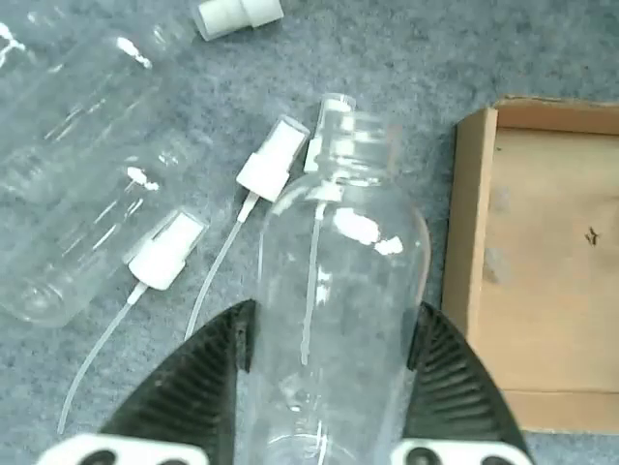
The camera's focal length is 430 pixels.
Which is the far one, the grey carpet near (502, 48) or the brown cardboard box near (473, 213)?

grey carpet

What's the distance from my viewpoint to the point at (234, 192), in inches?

9

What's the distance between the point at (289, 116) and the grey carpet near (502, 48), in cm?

12

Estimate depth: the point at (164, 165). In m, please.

0.23

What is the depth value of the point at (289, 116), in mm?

232

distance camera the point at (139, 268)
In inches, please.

9

